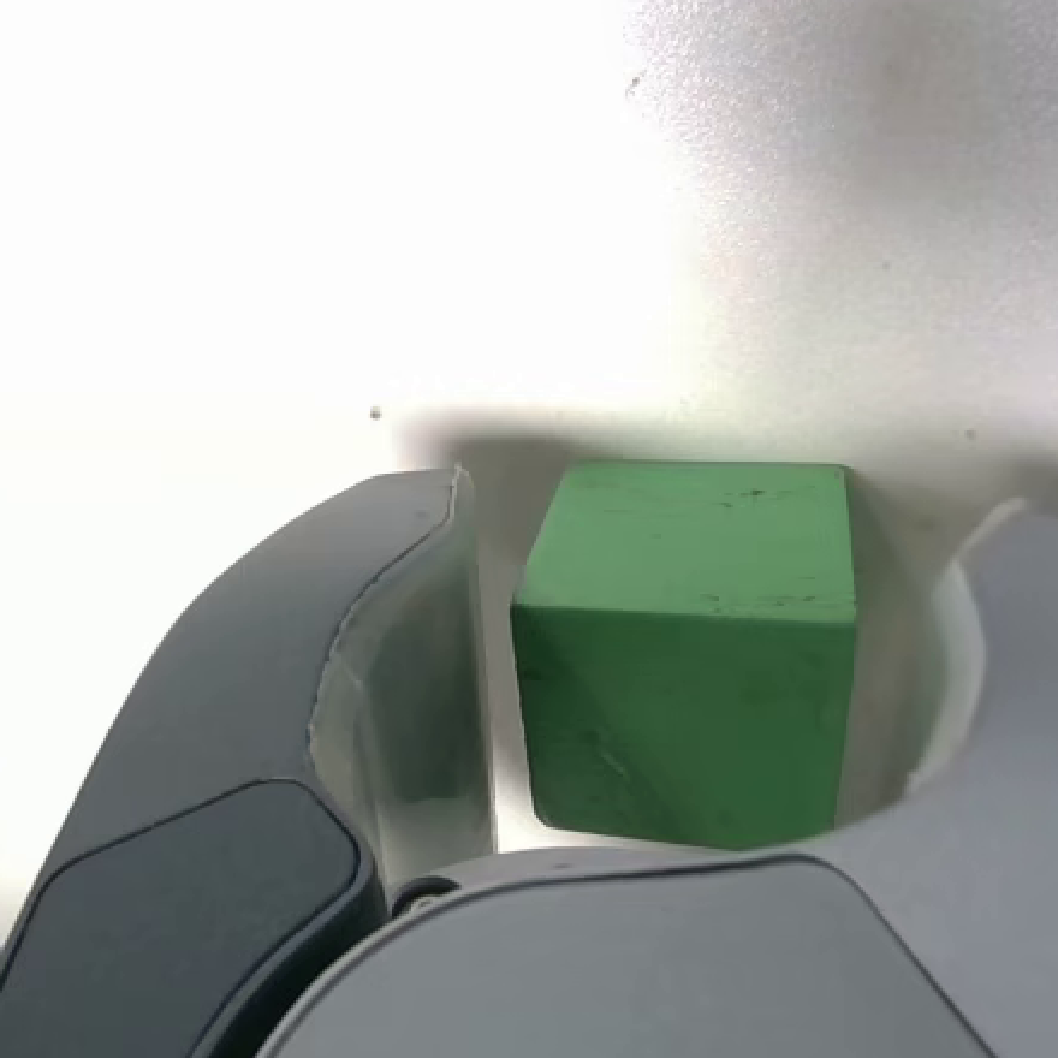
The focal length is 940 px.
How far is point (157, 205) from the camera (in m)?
0.141
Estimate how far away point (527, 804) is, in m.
0.189
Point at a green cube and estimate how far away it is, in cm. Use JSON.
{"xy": [686, 599], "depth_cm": 10.9}
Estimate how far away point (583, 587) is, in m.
0.114
